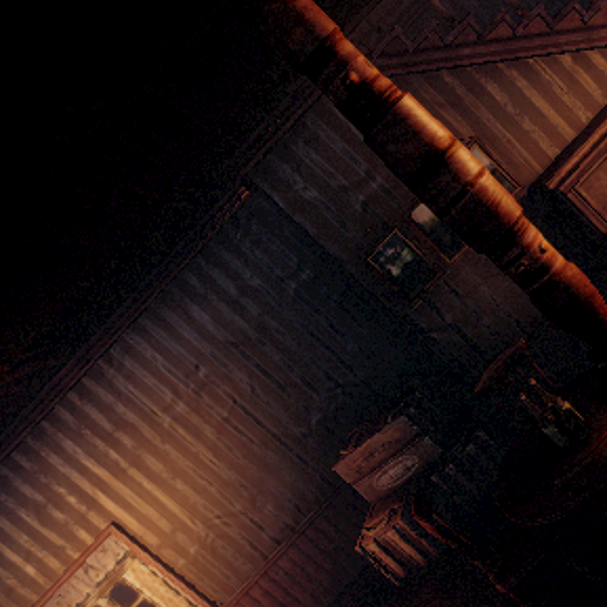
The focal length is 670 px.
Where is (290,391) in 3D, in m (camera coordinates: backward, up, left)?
(-7.52, -0.99, 0.11)

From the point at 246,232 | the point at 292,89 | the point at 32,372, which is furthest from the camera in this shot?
the point at 246,232

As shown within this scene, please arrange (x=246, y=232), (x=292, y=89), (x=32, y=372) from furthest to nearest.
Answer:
1. (x=246, y=232)
2. (x=32, y=372)
3. (x=292, y=89)

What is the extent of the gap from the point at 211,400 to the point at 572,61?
5.01m

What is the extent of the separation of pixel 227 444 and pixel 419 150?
577cm

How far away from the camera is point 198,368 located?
752cm

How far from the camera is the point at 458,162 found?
2.35 meters

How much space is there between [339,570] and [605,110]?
5609mm

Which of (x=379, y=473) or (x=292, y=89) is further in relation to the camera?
(x=379, y=473)

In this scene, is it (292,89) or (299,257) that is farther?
(299,257)

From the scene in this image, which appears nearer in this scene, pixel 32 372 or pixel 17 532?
pixel 32 372

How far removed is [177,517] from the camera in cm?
765

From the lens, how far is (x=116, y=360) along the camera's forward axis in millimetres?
7521

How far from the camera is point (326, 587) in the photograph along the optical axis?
7641 mm

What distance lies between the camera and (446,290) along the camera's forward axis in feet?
20.1

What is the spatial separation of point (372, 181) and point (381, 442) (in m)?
2.48

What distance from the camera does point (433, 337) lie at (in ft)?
20.2

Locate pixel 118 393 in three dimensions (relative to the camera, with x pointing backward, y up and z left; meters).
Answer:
(-7.55, -0.99, 1.96)

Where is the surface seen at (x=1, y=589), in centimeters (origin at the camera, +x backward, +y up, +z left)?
(-774, -315, 327)

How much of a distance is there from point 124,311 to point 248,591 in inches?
135

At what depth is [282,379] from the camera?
296 inches

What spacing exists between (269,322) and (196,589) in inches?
123

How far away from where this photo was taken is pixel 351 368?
24.6 feet
